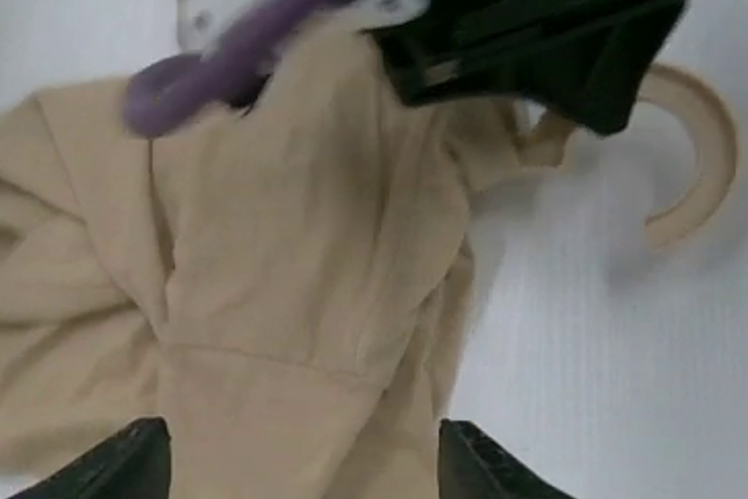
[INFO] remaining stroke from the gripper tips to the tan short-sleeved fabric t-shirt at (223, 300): 17.9 centimeters
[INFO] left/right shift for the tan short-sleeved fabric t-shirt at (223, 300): 4.4 centimeters left
